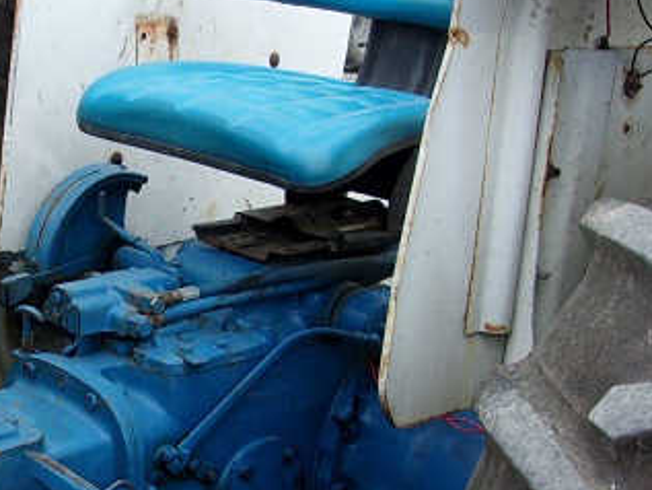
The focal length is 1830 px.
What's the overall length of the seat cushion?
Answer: Around 0.44 metres
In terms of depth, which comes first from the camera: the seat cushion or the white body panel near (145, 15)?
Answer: The seat cushion
